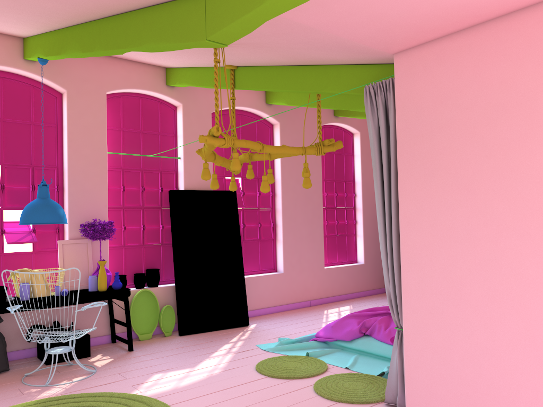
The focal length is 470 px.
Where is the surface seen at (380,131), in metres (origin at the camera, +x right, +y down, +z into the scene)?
(0.90, -0.63, 3.86)

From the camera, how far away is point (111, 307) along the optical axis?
662 cm

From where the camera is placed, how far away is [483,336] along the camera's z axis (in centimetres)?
312

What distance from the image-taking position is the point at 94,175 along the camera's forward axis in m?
6.63

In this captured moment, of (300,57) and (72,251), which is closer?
(300,57)

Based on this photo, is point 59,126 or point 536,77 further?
point 59,126

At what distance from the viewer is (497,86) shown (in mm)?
3056

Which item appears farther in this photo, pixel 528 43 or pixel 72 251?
pixel 72 251

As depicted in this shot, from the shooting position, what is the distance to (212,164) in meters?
7.88

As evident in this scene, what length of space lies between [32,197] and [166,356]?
278 cm

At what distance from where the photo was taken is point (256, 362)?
18.2ft

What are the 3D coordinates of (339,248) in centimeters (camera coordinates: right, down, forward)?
(145, 84, 1007)

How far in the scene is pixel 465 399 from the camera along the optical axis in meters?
3.22

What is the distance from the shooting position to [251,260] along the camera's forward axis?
8.59m

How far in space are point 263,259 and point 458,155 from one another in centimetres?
584

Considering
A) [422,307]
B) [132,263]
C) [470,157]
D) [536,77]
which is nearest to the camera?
[536,77]

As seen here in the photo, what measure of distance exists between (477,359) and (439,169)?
4.34 ft

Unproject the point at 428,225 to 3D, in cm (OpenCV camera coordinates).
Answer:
(115, 12, 345)

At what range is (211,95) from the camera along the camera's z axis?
26.0 feet

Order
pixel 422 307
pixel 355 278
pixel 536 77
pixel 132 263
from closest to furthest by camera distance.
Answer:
1. pixel 536 77
2. pixel 422 307
3. pixel 132 263
4. pixel 355 278

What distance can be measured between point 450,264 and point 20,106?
18.9 feet

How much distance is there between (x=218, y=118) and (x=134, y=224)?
3.46 m

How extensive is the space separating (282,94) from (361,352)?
462cm
